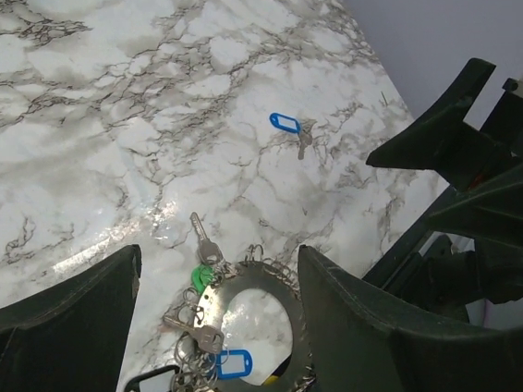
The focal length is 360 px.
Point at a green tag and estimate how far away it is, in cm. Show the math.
Position in the image: (203, 273)
Edges: (194, 285), (211, 268)
Span in the image = sqrt((211 - 194)^2 + (285 - 268)^2) = 24 px
Physical span ≈ 2.2 cm
Depth = focal length * physical span / span in the image = 360 * 2.2 / 24 = 33.0 cm
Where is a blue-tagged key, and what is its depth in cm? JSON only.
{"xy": [285, 123], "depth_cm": 46.8}
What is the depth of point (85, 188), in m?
0.298
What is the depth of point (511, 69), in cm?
61.4
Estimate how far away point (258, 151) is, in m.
0.427
